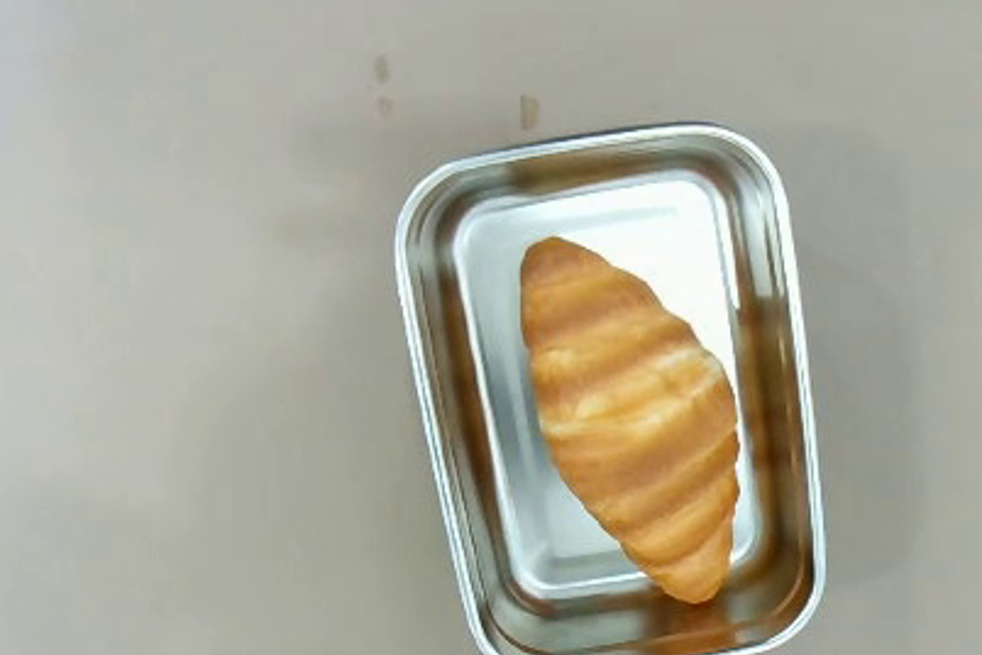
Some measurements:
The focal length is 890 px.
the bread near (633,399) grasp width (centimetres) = 6.6
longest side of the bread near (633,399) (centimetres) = 11.7
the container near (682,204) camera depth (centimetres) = 32.0
